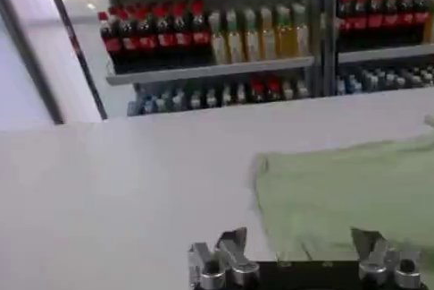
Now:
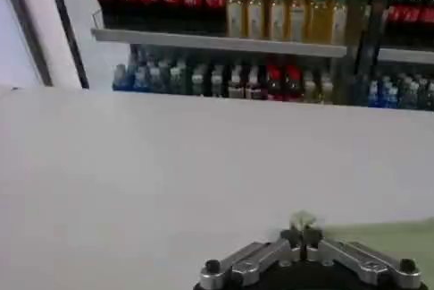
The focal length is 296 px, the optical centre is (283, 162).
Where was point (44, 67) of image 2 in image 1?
[58, 117]
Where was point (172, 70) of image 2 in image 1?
[174, 98]
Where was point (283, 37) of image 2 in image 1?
[260, 57]
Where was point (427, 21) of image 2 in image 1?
[373, 26]
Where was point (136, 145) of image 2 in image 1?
[183, 139]
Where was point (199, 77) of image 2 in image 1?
[197, 101]
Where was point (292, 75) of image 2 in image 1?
[273, 87]
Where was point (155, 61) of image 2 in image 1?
[158, 94]
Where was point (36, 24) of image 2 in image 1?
[48, 81]
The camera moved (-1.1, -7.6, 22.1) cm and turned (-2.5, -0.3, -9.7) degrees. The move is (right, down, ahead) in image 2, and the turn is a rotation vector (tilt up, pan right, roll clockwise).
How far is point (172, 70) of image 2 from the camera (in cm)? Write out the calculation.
Match in image 1: (174, 98)
Lens distortion: small
With the camera's turn undone = (174, 98) rotated by (2.5, 0.3, 9.7) degrees = (188, 67)
Disparity in x = 188 - 172 = 16 px
Pixels from centre = 188 - 283 = -95 px
Depth = (focal length * move right - pixels from centre * move ahead) / disparity = (296 * (-1.1) - (-95) * 22.1) / 16 = (-325.6 - (-2099.5)) / 16 = 1773.9 / 16 = 110.9 cm
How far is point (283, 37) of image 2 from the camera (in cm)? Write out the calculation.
Match in image 1: (260, 57)
Lens distortion: small
With the camera's turn undone = (260, 57) rotated by (2.5, 0.3, 9.7) degrees = (281, 40)
Disparity in y = 40 - 37 = 3 px, too small to triangulate
Depth ~ 106.1 cm
